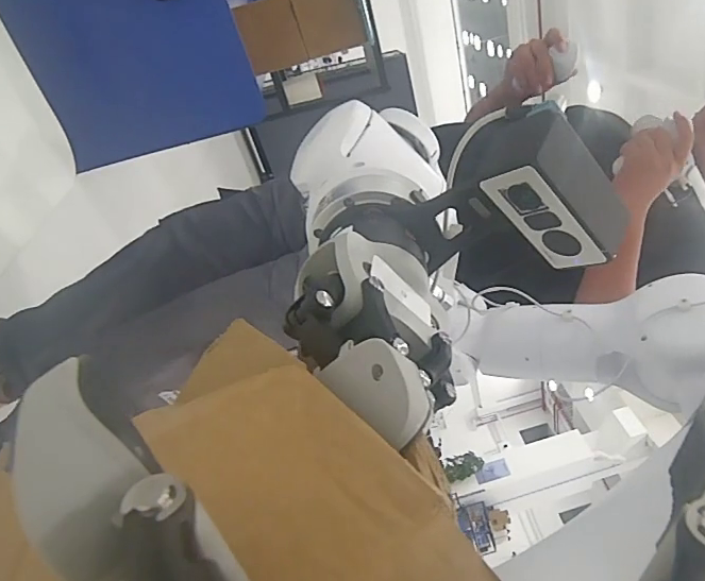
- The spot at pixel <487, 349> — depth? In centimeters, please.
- about 55.5 cm
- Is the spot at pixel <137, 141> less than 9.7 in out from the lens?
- nope
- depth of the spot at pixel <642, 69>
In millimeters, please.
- about 5491 mm
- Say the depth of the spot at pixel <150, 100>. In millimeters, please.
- about 596 mm
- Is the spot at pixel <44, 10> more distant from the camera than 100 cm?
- nope
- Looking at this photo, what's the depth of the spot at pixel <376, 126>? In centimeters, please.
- about 35.1 cm
